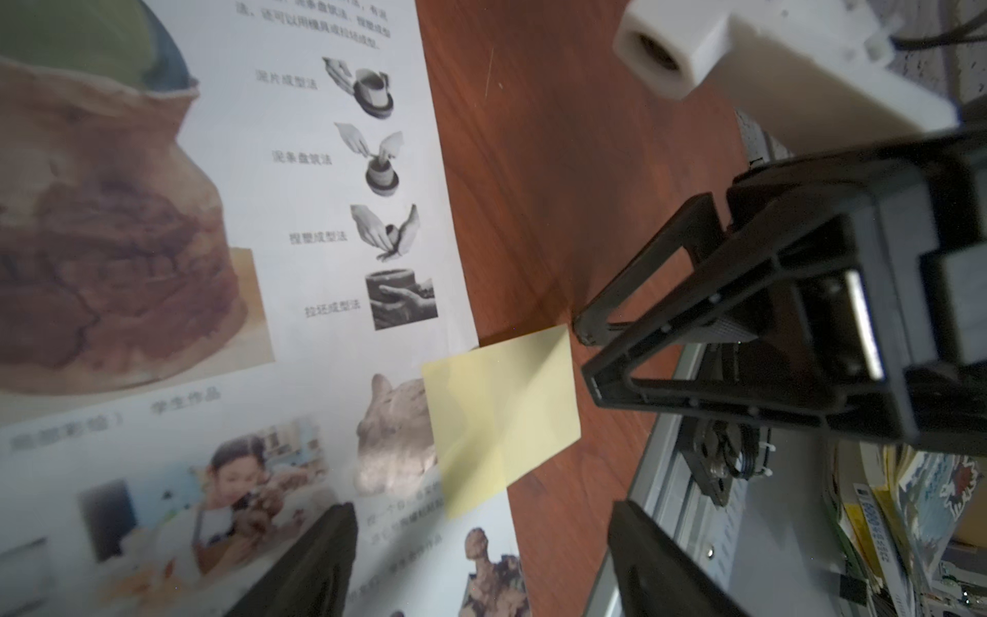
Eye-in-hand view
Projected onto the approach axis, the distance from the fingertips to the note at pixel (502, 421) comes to 4 centimetres.
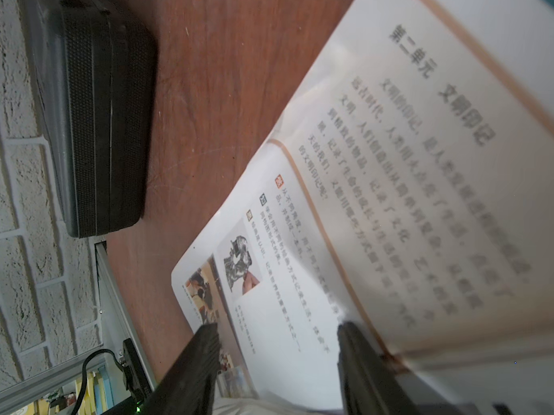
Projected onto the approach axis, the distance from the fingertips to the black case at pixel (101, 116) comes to 14 centimetres.
